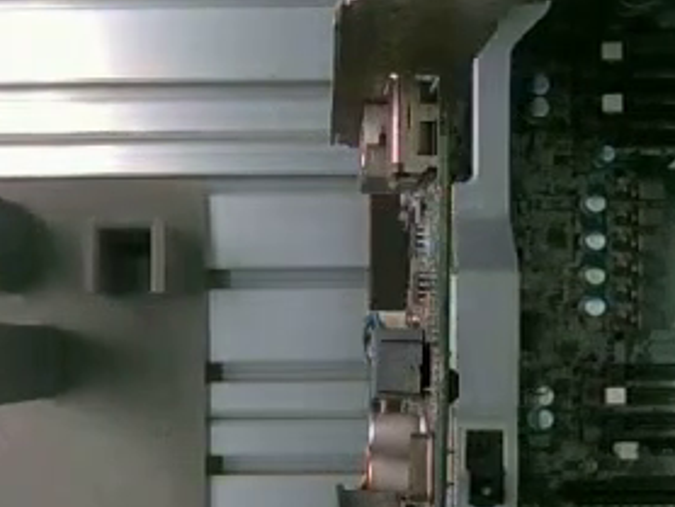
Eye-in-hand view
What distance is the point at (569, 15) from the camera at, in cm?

About 38 cm.

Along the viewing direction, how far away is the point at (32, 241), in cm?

41 cm from the camera.

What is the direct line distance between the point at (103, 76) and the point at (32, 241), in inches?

3 in

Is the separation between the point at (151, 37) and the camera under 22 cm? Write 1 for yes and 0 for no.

0

